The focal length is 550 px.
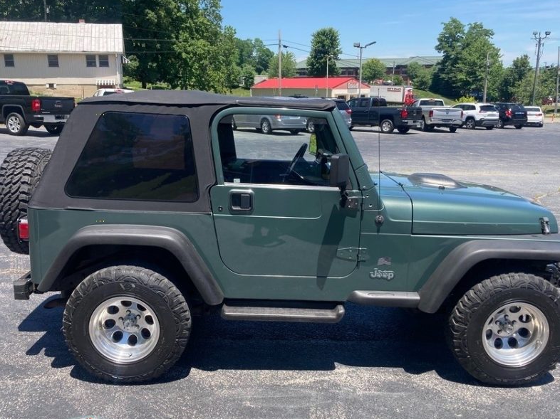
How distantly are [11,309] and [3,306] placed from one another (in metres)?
0.12

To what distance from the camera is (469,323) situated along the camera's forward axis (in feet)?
12.3

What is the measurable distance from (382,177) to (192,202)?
1821 millimetres

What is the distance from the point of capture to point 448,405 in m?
3.61

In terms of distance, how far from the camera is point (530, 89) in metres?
75.4

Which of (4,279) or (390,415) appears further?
(4,279)

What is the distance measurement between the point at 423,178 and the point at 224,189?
1.81m

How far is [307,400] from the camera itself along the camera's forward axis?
145 inches

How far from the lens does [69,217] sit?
375 cm

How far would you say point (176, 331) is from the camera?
12.3 ft

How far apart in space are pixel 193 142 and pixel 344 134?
104 cm

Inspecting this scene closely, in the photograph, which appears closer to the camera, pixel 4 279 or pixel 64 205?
pixel 64 205

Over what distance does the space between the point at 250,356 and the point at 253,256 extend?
981 millimetres

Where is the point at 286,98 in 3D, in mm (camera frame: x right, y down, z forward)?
(50, -805, 4002)

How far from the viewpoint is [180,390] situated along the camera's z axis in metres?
3.78

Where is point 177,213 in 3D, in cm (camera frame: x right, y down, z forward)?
(-69, 3, 375)

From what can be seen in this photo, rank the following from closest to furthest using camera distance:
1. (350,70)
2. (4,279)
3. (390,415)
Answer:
(390,415), (4,279), (350,70)

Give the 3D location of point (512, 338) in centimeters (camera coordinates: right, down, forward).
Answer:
(168, 93, 388)

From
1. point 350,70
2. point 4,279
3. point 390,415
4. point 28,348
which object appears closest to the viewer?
point 390,415

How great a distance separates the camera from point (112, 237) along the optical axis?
3672 mm

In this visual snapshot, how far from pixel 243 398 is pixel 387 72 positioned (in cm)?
5373

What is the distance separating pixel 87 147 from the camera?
3.78 metres

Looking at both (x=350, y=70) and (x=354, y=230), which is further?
(x=350, y=70)
